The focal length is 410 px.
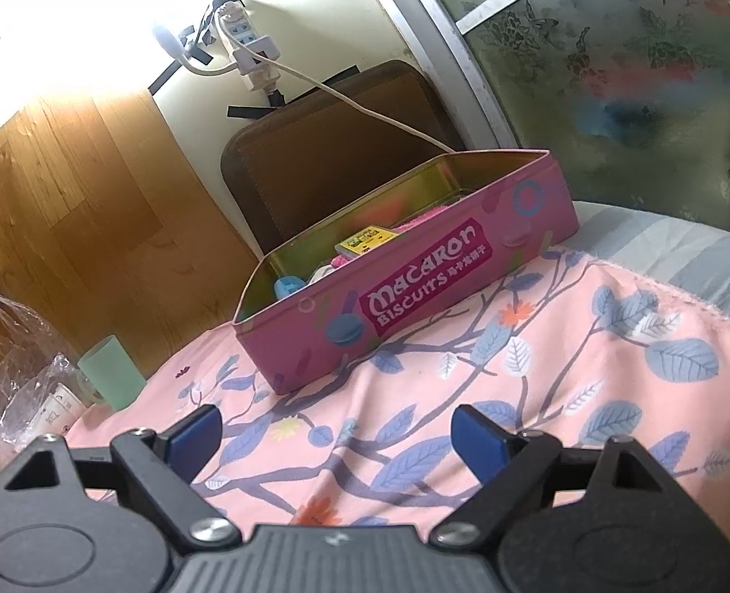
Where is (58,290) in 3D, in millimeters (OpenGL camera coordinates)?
(-517, 16, -567)

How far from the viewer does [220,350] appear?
20.15 inches

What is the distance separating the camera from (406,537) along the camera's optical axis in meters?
0.055

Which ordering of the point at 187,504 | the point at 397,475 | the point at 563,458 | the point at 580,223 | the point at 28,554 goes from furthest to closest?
1. the point at 580,223
2. the point at 397,475
3. the point at 563,458
4. the point at 187,504
5. the point at 28,554

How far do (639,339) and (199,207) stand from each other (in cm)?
58.8

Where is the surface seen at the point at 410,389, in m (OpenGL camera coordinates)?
(0.028, -0.057, -0.249)

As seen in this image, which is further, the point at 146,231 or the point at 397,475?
the point at 146,231

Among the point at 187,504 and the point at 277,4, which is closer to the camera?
the point at 187,504

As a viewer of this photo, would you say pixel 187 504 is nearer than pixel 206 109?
Yes

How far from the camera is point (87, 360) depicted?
0.513 metres

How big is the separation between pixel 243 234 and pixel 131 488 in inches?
23.41

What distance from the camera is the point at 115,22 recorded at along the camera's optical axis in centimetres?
49.2

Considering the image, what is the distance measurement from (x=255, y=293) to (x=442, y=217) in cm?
22.6

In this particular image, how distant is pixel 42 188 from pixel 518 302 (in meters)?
0.707

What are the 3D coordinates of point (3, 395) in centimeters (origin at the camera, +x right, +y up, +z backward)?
(-66.5, -17.8, -53.6)

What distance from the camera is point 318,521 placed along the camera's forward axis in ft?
0.605

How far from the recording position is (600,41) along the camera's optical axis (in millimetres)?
333

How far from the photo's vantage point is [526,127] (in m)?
0.567

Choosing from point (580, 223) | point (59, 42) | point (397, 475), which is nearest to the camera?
point (397, 475)

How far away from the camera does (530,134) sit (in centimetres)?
56.6

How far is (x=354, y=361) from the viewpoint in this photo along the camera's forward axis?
29.4cm

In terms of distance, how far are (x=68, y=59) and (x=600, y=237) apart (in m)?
0.788

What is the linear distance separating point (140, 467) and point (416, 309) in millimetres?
258
